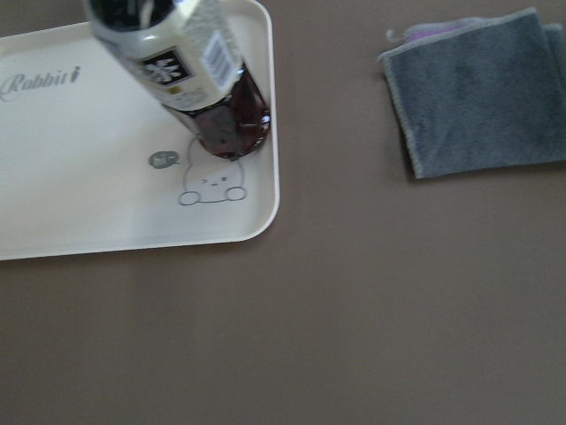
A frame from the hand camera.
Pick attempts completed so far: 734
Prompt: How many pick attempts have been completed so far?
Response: So far, 734 pick attempts have been completed.

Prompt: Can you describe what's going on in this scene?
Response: A bottle of dark liquid with a pale label stands on a white tray decorated with a cartoon animal and some lettering. Off to the right lies a folded blue-grey cloth with a bit of purple fabric peeking out behind it. The rest of the brownish surface is empty.

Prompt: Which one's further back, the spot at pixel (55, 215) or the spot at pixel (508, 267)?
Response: the spot at pixel (55, 215)

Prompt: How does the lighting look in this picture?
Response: Dim and rather flat

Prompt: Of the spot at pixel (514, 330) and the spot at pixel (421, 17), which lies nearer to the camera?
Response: the spot at pixel (514, 330)

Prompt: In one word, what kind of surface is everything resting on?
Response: Table

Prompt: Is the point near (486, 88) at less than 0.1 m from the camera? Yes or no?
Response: no

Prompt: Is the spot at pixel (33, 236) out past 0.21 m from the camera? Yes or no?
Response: yes

